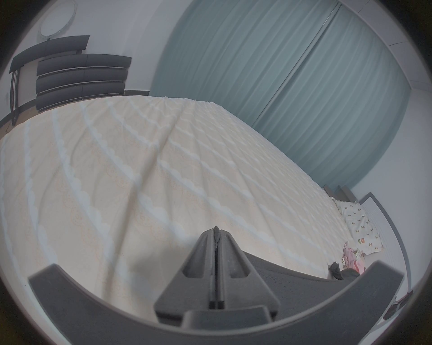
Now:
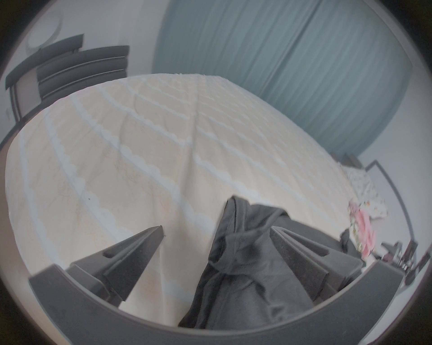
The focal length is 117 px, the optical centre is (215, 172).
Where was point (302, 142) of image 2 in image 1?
[298, 184]
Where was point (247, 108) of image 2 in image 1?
[236, 146]
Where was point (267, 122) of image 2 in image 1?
[260, 164]
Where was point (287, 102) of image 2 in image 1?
[283, 132]
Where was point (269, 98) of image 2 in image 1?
[264, 127]
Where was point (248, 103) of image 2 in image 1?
[239, 137]
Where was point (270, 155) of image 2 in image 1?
[256, 231]
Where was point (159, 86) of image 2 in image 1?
[124, 115]
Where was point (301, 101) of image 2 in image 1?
[298, 132]
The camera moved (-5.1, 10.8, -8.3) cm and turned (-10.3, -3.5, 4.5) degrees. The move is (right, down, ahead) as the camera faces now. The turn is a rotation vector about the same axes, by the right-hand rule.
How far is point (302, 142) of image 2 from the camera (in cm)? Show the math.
Same point in image 1: (298, 184)
Lens distortion: too large to triangulate
Depth by eye ≈ 56.2 cm
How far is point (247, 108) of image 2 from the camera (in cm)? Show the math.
Same point in image 1: (236, 146)
Lens distortion: too large to triangulate
Depth by eye ≈ 47.7 cm
